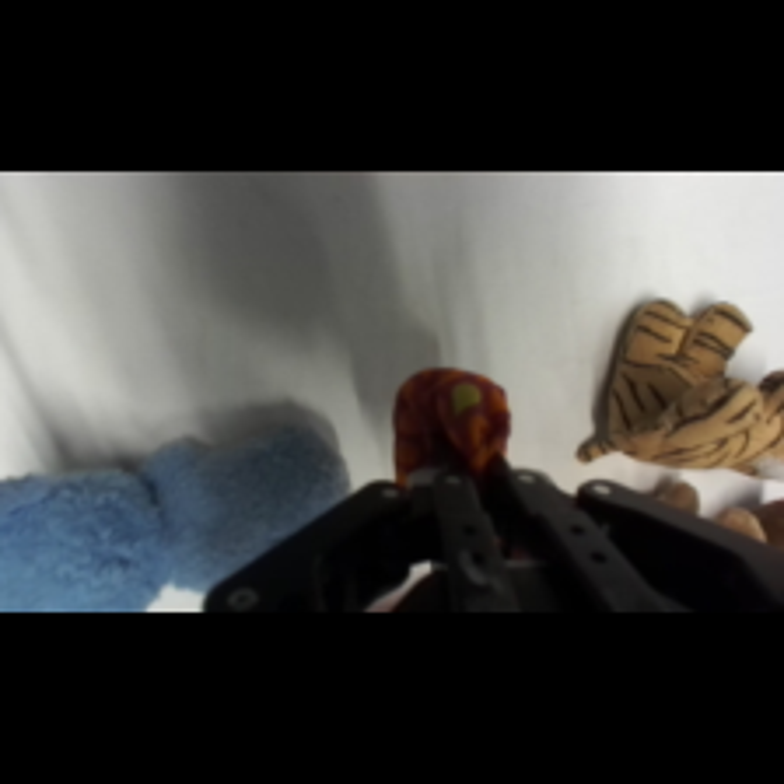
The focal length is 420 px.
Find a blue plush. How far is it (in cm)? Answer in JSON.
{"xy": [194, 516], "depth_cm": 17.7}
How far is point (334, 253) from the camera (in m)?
0.20
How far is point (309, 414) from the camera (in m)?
0.22
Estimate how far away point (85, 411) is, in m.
0.20
